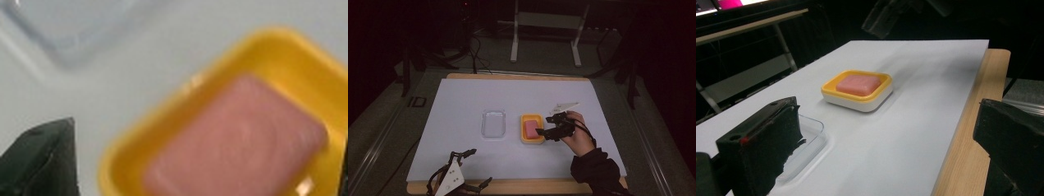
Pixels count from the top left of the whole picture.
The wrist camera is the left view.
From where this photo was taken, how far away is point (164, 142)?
22.0 cm
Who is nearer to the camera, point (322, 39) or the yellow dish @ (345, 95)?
The yellow dish @ (345, 95)
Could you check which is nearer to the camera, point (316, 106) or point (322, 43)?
Point (316, 106)
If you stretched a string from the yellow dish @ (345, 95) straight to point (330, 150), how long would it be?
2.9 cm
